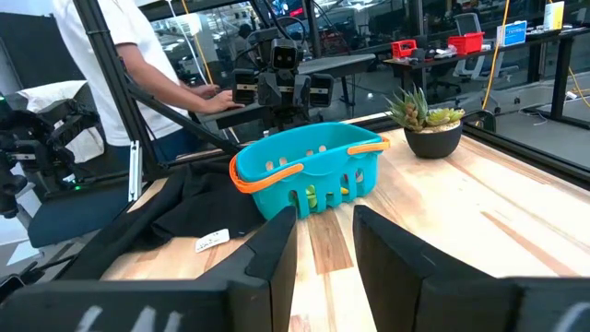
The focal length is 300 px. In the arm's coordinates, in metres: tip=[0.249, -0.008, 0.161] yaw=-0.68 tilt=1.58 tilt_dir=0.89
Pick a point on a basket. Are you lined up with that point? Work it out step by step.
Basket: at (306, 169)
Spot straight below the gripper: below the picture
Offset right in the picture ≈ -0.019 m
Offset up in the picture ≈ 0.275 m
Picture right, in the arm's axes = (cos(yaw), sin(yaw)) = (cos(-0.68), sin(-0.68)) = (0.778, -0.629)
Picture up, in the arm's axes = (-sin(yaw), cos(yaw)) = (0.629, 0.778)
Move = offset right × picture right + offset up × picture up = -0.019 × (0.778, -0.629) + 0.275 × (0.629, 0.778) = (0.158, 0.226) m
New position = tip + move = (0.249, -0.008) + (0.158, 0.226) = (0.407, 0.218) m
Length of the move = √(0.158² + 0.226²) = 0.276 m
Lined up (within 0.02 m)? 0.276 ≥ 0.02, so no
